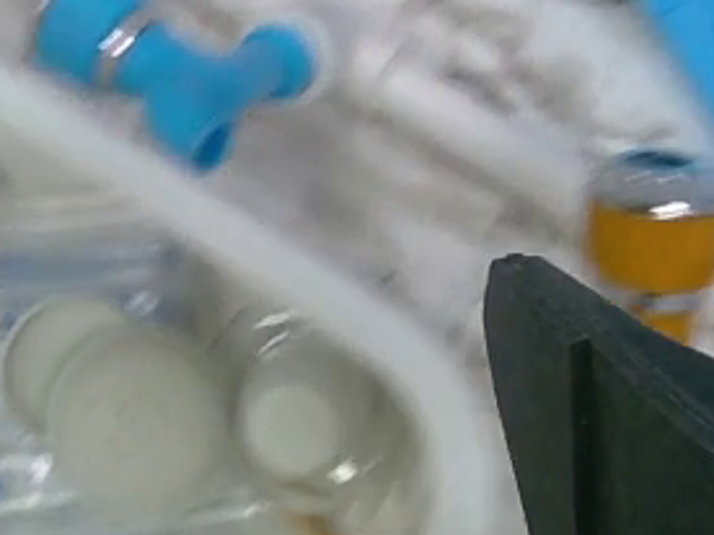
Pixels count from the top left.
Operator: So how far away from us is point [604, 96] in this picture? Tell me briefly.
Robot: The z-distance from the camera to point [604, 96] is 401 mm.
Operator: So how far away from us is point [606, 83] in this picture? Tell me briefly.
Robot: The z-distance from the camera to point [606, 83] is 401 mm.
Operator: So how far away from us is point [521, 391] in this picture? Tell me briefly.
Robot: The z-distance from the camera to point [521, 391] is 136 mm.
